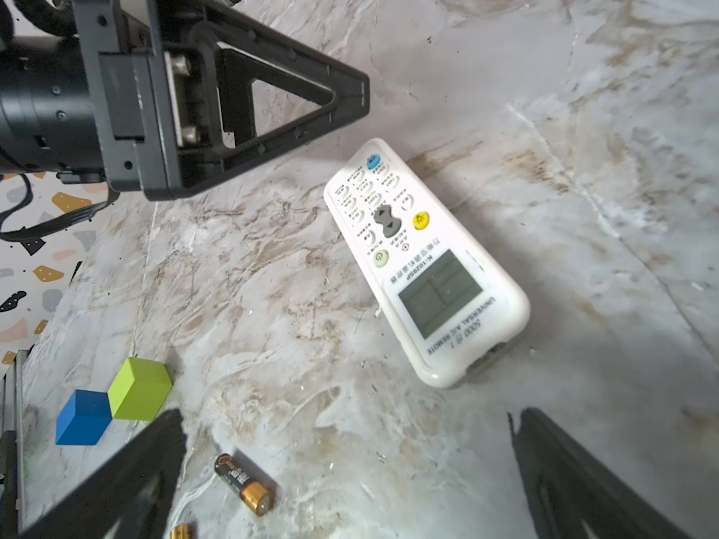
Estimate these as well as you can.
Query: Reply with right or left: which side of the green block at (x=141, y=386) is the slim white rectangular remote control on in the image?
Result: right
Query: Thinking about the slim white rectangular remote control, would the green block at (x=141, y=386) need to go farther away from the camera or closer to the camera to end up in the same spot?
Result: closer
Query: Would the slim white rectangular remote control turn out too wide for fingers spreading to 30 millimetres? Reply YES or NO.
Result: YES
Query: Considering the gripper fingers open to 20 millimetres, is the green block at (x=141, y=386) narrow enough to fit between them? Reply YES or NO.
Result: NO
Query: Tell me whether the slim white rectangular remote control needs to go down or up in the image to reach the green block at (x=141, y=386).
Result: down
